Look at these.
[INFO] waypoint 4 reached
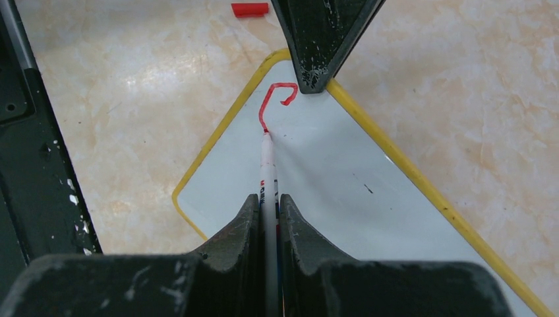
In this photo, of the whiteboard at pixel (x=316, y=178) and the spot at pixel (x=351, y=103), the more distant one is the whiteboard at pixel (x=316, y=178).
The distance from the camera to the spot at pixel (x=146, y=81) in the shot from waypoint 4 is 12.3 inches.
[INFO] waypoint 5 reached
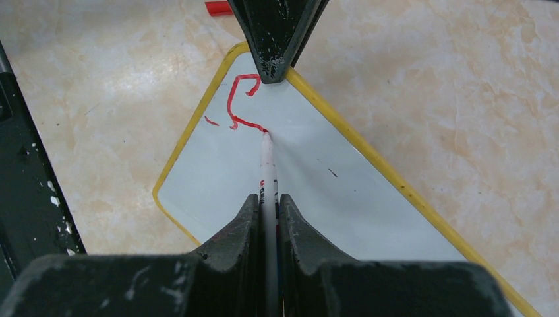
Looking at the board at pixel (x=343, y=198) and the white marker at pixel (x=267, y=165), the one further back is the board.
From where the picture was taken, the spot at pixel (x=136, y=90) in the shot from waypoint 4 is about 12.2 inches away.
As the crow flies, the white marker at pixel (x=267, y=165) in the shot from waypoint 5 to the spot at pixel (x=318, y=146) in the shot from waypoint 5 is 1.5 inches.
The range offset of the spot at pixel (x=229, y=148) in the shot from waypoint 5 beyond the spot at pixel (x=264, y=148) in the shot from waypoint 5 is 1.5 inches.
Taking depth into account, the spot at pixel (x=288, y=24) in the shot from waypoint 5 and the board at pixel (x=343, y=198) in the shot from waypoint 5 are 4.4 inches apart.
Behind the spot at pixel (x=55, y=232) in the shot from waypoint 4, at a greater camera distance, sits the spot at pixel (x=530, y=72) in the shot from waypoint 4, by 3.0 inches.
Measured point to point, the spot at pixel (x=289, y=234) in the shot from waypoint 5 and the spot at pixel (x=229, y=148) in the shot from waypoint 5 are 5.1 inches apart.
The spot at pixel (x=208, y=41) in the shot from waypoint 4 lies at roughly 12.7 inches from the camera.
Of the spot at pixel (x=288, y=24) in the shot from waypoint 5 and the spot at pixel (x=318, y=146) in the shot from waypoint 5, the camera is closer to the spot at pixel (x=288, y=24) in the shot from waypoint 5.
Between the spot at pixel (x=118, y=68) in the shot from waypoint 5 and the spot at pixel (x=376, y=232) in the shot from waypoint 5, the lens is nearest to the spot at pixel (x=376, y=232) in the shot from waypoint 5.
